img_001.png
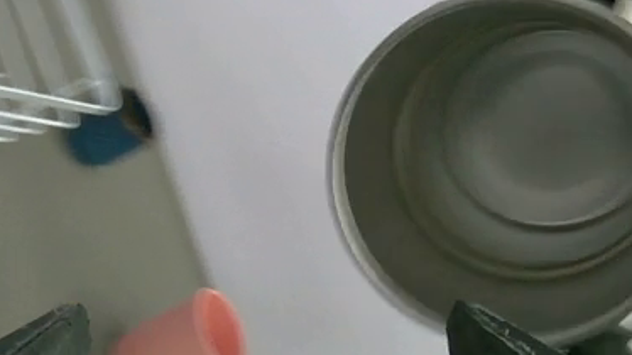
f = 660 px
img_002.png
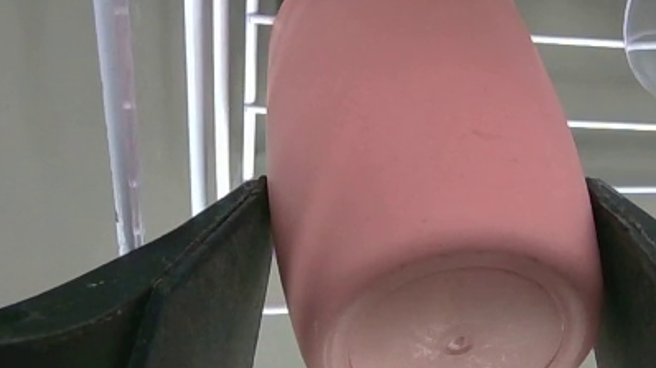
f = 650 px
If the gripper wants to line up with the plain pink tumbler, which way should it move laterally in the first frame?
Left.
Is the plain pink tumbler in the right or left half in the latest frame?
Right.
